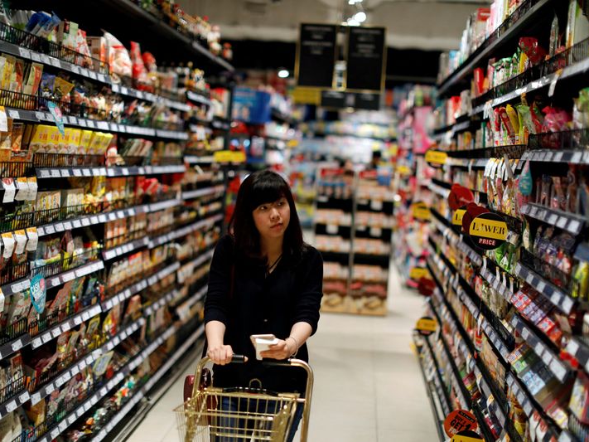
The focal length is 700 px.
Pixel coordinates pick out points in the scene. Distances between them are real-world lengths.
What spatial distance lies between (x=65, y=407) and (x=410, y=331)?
5.29 meters

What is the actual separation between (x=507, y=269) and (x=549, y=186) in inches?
25.3

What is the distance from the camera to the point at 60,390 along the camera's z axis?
396 centimetres

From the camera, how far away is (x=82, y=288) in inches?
166

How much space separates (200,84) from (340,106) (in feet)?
30.4

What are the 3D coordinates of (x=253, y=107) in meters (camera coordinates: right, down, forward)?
(-0.72, -1.97, 12.11)

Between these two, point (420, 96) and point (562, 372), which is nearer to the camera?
point (562, 372)

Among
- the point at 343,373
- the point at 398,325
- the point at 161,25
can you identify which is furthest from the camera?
the point at 398,325

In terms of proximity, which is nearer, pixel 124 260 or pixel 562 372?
pixel 562 372

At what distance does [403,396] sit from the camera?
5.88m

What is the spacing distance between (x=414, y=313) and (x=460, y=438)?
6225mm

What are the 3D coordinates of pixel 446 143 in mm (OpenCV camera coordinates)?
(1402, -720, 6424)

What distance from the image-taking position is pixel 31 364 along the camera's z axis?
11.8ft

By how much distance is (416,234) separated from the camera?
10961 millimetres

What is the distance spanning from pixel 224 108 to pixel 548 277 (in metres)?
6.32

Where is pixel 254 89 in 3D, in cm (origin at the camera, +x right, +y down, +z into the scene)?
(-69, -228, 1215)

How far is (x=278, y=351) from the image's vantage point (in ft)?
8.65

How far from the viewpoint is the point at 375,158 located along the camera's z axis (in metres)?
11.2

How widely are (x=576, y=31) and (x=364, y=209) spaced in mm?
6848

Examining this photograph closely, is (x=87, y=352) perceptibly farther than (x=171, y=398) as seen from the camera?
No

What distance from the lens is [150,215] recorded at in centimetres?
542

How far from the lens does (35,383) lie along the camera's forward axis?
3.54 m

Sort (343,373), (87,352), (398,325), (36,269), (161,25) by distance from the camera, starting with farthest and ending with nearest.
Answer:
(398,325) → (343,373) → (161,25) → (87,352) → (36,269)
